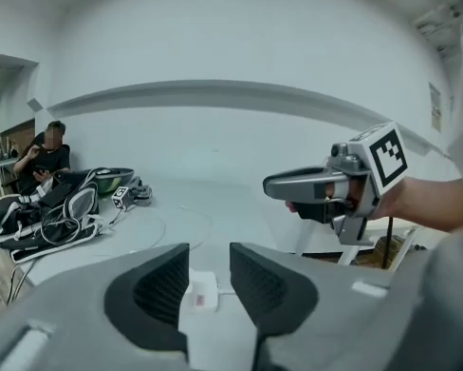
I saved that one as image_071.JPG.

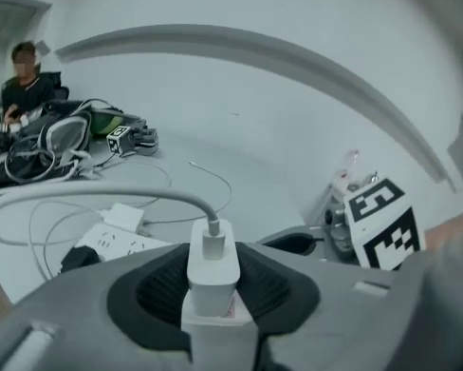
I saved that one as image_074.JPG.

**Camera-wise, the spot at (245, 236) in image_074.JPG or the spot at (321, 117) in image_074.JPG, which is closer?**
The spot at (245, 236) in image_074.JPG.

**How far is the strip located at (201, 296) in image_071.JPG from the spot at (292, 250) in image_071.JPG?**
1346 mm.

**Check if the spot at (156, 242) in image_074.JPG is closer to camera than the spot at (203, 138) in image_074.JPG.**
Yes.

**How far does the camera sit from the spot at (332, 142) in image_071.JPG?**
1038 mm.

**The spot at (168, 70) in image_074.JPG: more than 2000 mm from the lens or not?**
No.

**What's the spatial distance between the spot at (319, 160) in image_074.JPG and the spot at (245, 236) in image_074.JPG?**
975 mm.

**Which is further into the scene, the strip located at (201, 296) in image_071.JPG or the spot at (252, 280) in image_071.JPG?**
The strip located at (201, 296) in image_071.JPG.

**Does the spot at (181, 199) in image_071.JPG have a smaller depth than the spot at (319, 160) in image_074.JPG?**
Yes.

